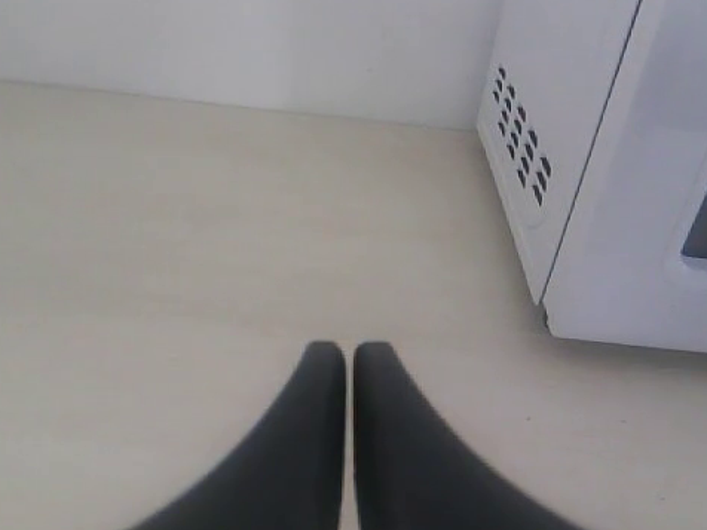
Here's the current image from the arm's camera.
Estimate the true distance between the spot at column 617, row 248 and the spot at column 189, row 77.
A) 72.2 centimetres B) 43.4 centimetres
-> B
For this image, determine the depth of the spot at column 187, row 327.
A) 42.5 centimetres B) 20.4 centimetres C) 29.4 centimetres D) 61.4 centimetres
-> A
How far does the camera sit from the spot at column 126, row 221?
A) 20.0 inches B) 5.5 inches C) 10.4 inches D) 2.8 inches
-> A
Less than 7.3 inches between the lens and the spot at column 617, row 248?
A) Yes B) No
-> B
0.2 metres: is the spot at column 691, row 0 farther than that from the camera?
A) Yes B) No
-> A
